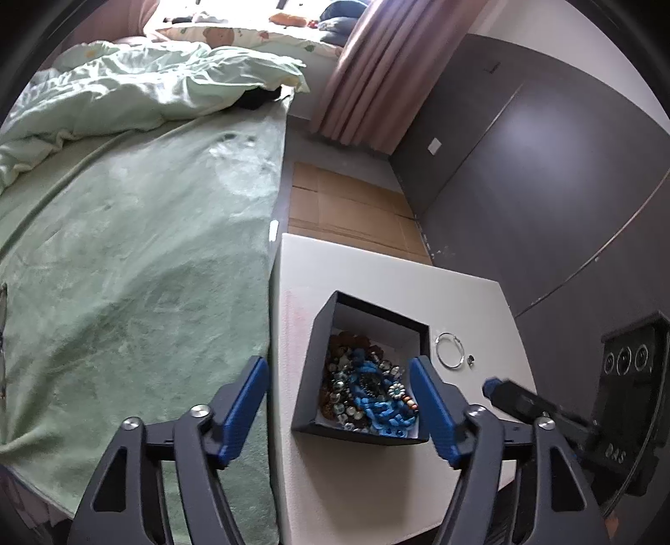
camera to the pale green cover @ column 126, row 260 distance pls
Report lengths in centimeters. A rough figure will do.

21

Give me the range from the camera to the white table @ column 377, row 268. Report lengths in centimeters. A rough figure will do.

35

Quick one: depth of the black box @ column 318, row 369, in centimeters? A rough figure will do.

19

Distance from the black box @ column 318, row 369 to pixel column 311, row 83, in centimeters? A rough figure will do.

166

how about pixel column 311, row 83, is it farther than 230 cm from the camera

No.

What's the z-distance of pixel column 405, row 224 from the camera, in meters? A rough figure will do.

1.27

